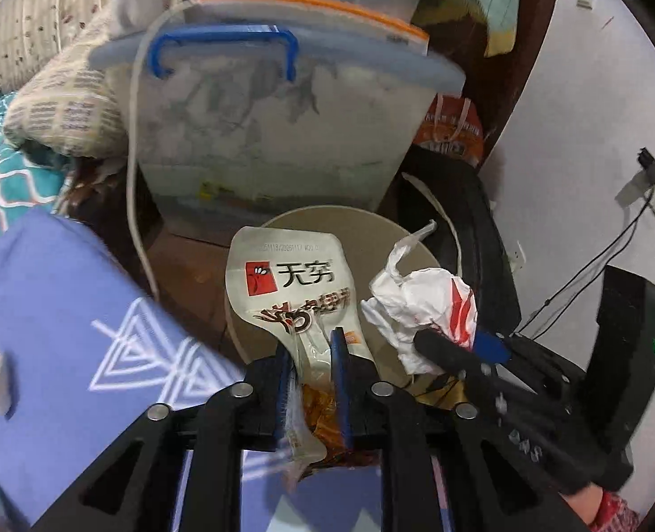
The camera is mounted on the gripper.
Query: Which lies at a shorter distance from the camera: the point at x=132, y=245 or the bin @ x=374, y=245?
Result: Going with the bin @ x=374, y=245.
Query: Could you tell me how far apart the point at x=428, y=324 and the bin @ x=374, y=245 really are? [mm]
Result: About 167 mm apart.
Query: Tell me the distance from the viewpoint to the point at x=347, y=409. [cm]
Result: It's roughly 7.1 cm from the lens.
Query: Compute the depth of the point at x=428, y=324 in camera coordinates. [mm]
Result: 149 mm or so.
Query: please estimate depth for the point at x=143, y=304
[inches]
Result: About 7.1 in.
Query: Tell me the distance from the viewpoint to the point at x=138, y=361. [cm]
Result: 15.4 cm.
